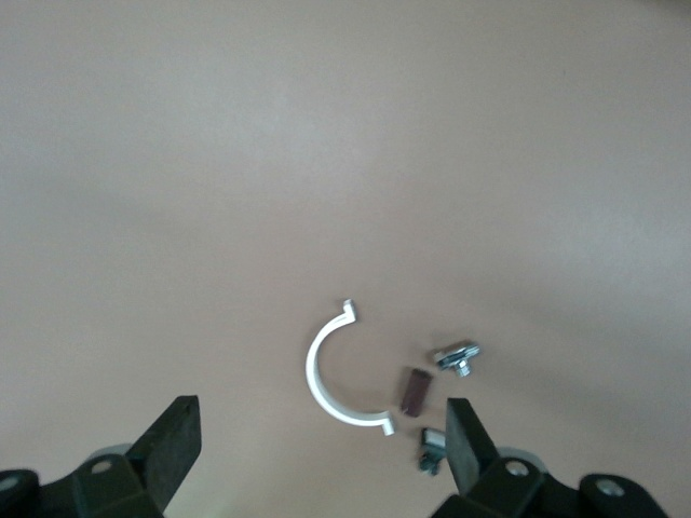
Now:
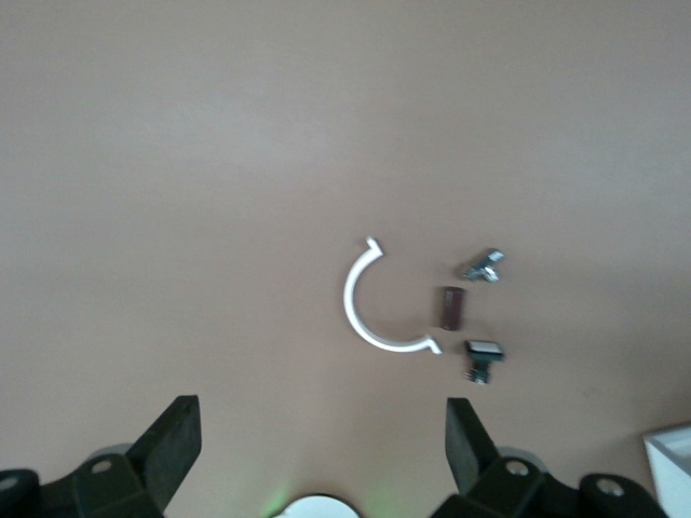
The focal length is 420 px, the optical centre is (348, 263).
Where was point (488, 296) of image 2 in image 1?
[456, 388]
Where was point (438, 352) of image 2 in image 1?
[391, 433]
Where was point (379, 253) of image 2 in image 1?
[353, 318]
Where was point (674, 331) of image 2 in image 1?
[641, 472]
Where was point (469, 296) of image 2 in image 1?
[436, 384]
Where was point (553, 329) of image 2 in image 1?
[515, 438]
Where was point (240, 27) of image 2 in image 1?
[263, 58]
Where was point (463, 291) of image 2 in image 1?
[431, 378]
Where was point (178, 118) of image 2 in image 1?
[181, 134]
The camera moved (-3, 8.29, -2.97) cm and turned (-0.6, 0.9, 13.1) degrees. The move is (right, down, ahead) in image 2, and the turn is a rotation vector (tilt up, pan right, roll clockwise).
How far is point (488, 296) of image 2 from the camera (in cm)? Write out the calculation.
In image 1: (456, 388)
Lens distortion: small
Without the rotation = (456, 388) rotated by (0.6, -0.9, -13.1) degrees = (474, 356)
Parallax in y = 356 − 296 = 60 px
Pixels from centre = 356 − 263 = 93 px
Depth = (focal length × move down − pixels from centre × move ahead) / parallax = (420 × 8.29 − 93 × (-2.97)) / 60 = (3481.8 − (-276.21)) / 60 = 3758.01 / 60 = 62.6 cm
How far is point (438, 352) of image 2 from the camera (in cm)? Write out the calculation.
In image 1: (391, 433)
Lens distortion: small
Without the rotation = (391, 433) rotated by (0.6, -0.9, -13.1) degrees = (421, 414)
Parallax in y = 414 − 352 = 62 px
Pixels from centre = 414 − 263 = 151 px
Depth = (focal length × move down − pixels from centre × move ahead) / parallax = (420 × 8.29 − 151 × (-2.97)) / 62 = (3481.8 − (-448.47)) / 62 = 3930.27 / 62 = 63.4 cm
